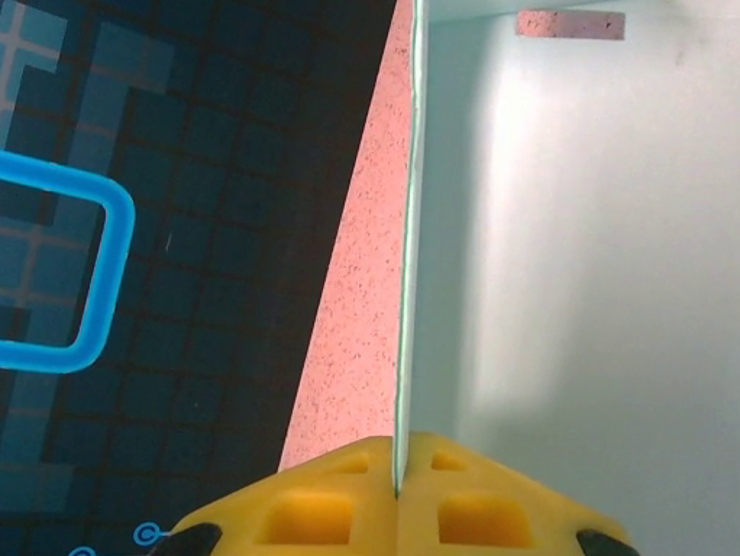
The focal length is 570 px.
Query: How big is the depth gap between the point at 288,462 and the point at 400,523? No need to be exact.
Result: approx. 37cm
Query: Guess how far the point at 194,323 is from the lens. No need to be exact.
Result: approx. 41cm
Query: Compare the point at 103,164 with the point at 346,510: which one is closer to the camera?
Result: the point at 346,510
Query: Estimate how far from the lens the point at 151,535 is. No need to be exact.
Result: approx. 42cm
